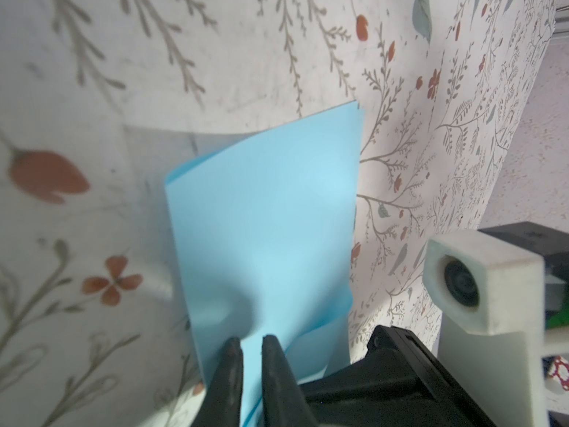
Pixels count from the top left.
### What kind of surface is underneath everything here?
A pale surface with a floral print

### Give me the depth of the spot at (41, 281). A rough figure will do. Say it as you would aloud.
Five centimetres.

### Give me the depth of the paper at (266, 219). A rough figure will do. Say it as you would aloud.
Nine centimetres.

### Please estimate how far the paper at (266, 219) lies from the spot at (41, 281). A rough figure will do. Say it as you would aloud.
Six centimetres.

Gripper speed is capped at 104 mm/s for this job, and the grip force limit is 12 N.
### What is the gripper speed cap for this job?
104 mm/s

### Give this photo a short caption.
Gripper at a folded light blue sheet

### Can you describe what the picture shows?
A black gripper with a white device beside it reaches toward a folded light blue sheet lying on a pale surface printed with leafy stems and rust-coloured flowers.

